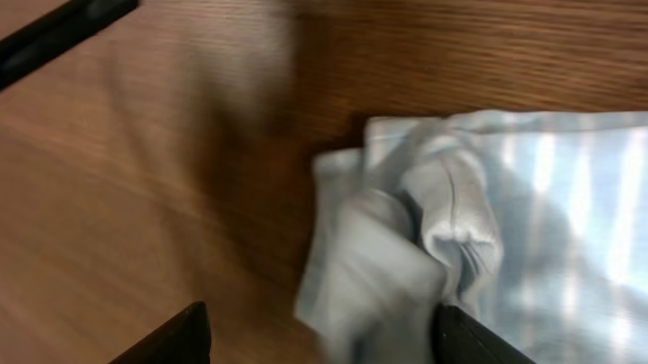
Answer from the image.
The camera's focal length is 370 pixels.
The side offset from the fingertips to the striped cloth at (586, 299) works out to 3 inches to the right.
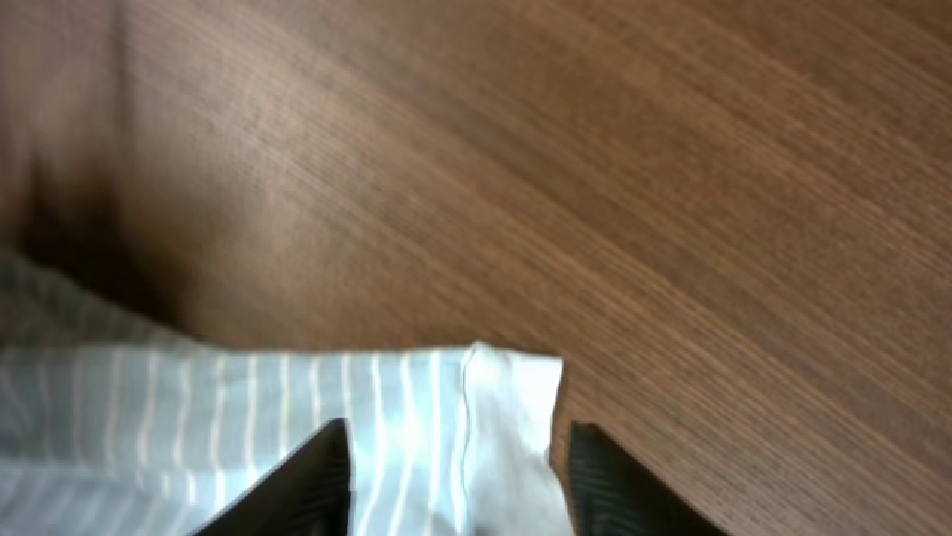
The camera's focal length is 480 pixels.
The side offset from the fingertips to the striped cloth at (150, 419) works out to 4 inches to the left.
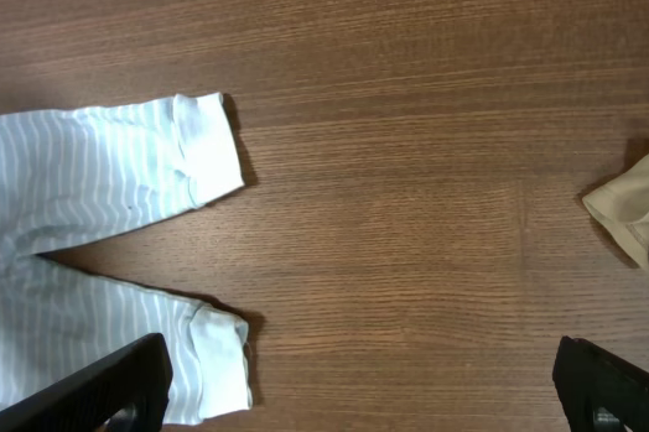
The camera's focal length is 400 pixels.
The side offset from the fingertips to the garment at (93, 171) works out to 8 inches to the left.
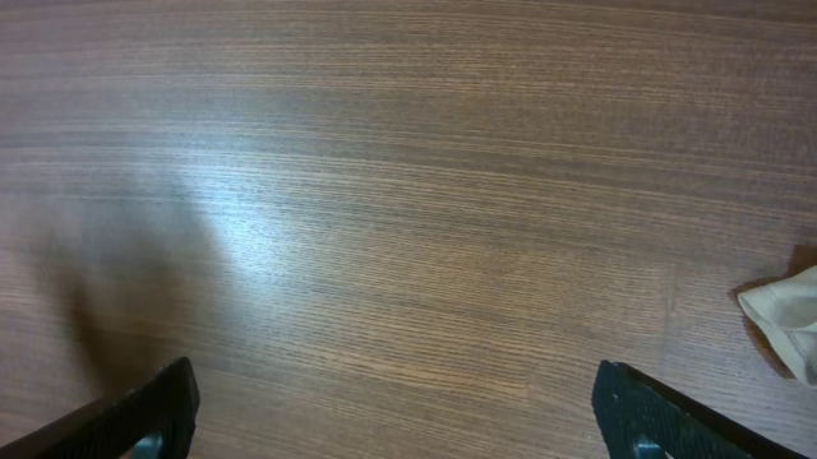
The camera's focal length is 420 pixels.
The side offset from the fingertips to the garment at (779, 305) works out to 8 inches to the right.
